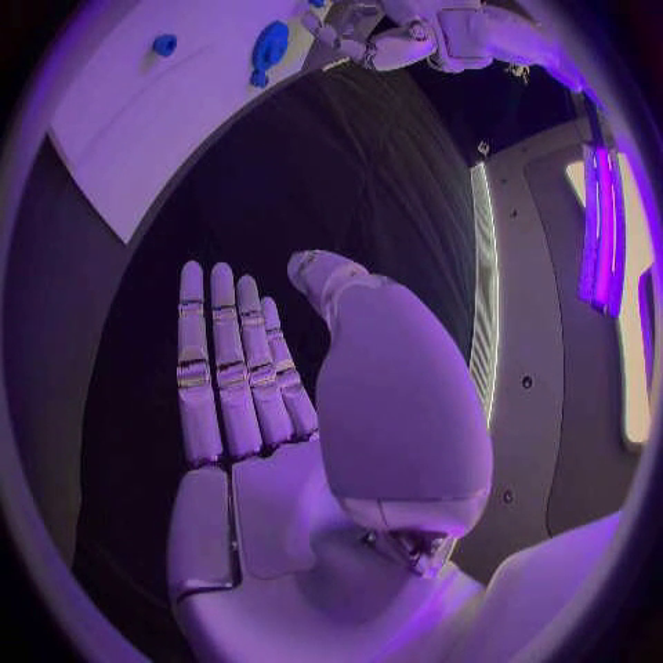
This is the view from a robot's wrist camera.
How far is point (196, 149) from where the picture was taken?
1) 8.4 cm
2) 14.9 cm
2) 14.9 cm
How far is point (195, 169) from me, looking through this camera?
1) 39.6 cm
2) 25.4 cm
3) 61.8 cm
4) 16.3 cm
4) 16.3 cm
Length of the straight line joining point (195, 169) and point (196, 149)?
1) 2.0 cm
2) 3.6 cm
1) 2.0 cm
